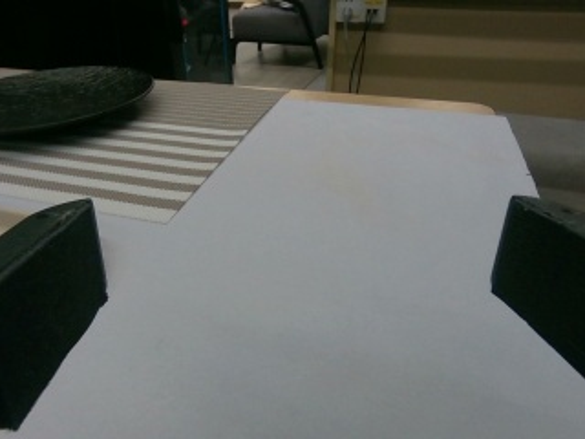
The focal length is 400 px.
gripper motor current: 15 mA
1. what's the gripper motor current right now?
15 mA
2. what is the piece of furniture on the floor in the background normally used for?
sitting on
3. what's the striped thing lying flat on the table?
a placemat
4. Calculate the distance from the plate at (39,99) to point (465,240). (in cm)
Approximately 44.2 cm.
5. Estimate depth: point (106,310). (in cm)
About 18.4 cm from the camera.
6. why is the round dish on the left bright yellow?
it isn't, it's black
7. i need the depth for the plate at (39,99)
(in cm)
The depth is 41.7 cm.
